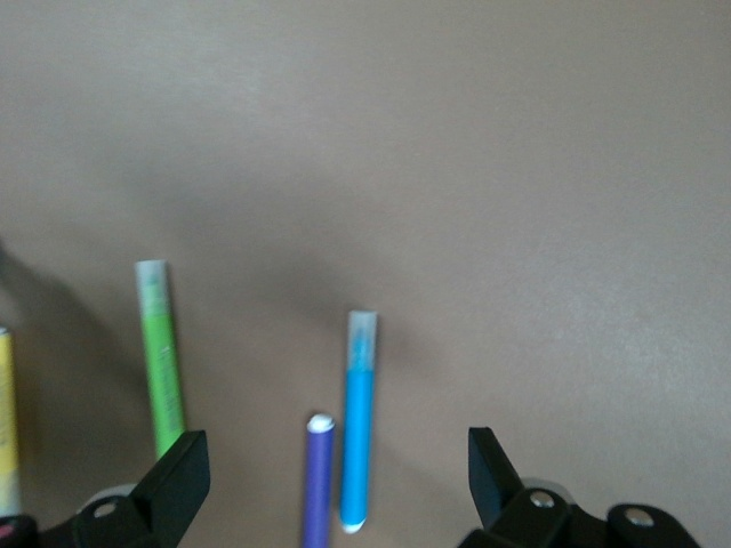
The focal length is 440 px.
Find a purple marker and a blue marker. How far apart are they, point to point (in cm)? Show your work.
Purple marker: at (318, 478), depth ≈ 26.0 cm
Blue marker: at (358, 438), depth ≈ 25.8 cm
Gap across the image ≈ 3.4 cm
Depth gap = 26.0 − 25.8 = 0.2 cm
Distance = √(gap across the image² + depth gap²) = √(3.4² + 0.2²) = 3.4 cm
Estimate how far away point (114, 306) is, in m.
0.281
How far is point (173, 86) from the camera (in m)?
0.270
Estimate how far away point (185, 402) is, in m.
0.279
